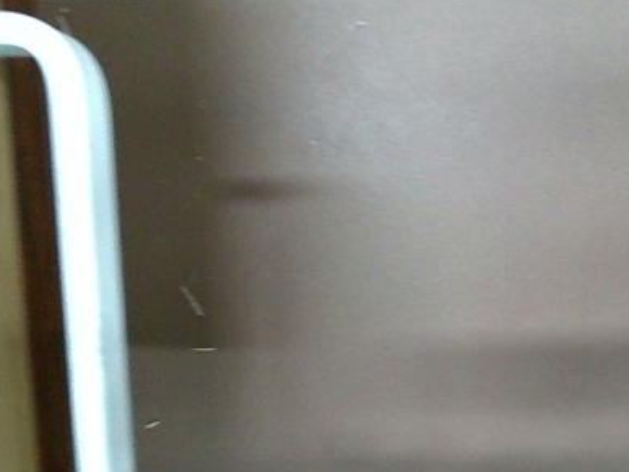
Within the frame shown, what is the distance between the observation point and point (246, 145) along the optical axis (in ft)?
0.983

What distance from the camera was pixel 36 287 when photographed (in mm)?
214

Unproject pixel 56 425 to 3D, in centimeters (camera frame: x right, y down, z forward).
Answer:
(-8.4, 6.2, 21.5)

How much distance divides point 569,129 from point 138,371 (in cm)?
23.3

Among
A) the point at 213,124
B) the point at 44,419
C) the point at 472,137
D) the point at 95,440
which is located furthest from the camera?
the point at 213,124

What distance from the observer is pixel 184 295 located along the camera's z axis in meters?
0.311

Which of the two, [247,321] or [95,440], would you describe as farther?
[247,321]

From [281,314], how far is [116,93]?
13.0 cm

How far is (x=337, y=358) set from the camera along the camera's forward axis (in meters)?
0.296

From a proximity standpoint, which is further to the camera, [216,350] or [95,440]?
[216,350]

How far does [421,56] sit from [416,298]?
4.28 inches

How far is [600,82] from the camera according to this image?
26.2 centimetres

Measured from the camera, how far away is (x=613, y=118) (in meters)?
0.262

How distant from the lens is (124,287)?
1.042ft

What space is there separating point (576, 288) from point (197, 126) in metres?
0.189

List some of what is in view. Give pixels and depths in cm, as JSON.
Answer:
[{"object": "handle", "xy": [86, 253], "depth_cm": 18.3}]

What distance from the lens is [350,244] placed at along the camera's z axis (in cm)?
29.1

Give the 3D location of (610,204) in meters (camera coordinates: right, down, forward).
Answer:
(0.130, -0.014, 0.264)
